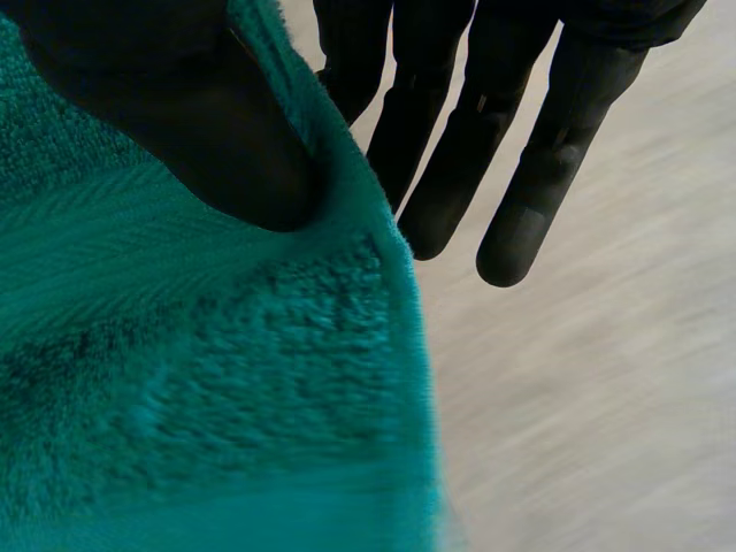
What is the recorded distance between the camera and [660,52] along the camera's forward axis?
0.597m

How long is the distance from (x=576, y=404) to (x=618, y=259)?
20.8 cm

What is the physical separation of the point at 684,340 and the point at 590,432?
190 mm

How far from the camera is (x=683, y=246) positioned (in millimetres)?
628

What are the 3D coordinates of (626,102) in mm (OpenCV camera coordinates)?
(348, -225, 596)

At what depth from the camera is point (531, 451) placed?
624 millimetres

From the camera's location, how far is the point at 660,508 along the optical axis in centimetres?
66.3

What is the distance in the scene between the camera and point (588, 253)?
609 mm

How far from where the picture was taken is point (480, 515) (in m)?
0.622

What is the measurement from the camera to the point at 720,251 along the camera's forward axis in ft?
2.095

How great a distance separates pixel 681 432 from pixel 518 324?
0.312m

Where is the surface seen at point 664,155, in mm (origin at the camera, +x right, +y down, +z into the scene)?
(409, -159, 612)

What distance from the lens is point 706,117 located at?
616 mm

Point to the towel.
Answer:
(173, 380)

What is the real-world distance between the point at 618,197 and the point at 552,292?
0.515ft
